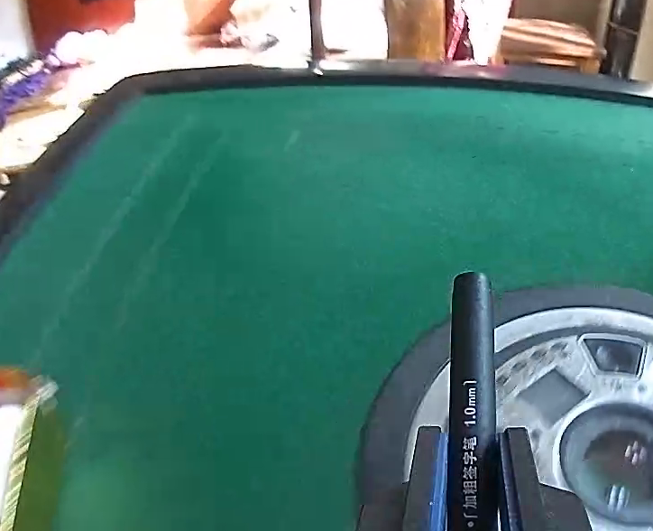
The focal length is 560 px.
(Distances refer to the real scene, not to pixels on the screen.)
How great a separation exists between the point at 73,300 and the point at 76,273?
27 mm

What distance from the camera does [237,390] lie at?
0.265 m

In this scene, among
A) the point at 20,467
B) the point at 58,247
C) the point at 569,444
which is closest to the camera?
the point at 20,467

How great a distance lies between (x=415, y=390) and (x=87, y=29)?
2.364m

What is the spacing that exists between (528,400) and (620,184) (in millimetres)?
223

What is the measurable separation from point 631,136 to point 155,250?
15.80 inches

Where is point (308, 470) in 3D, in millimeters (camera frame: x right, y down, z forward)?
(-11, 86, 228)

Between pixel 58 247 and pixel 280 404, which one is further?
pixel 58 247

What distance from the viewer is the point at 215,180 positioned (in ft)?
1.365

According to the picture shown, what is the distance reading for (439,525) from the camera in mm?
83

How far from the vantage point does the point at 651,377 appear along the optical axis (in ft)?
0.782

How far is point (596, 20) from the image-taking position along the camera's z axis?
5.541 ft

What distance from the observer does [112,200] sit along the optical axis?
413mm

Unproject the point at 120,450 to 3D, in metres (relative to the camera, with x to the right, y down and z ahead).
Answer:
(-0.103, 0.084, 0.245)

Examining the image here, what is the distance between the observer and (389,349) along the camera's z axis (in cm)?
27.5

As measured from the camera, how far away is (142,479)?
0.232 meters

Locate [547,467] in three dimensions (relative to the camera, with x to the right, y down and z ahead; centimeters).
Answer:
(9.1, 8.6, 21.1)

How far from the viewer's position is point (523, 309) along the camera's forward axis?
28.5 centimetres

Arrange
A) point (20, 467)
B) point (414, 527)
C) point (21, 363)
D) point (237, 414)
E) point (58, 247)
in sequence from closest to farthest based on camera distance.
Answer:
1. point (414, 527)
2. point (20, 467)
3. point (237, 414)
4. point (21, 363)
5. point (58, 247)

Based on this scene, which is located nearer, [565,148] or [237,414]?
[237,414]

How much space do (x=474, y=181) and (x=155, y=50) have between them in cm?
196.9

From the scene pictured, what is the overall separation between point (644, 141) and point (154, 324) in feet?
1.374

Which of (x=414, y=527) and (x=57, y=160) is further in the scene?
(x=57, y=160)
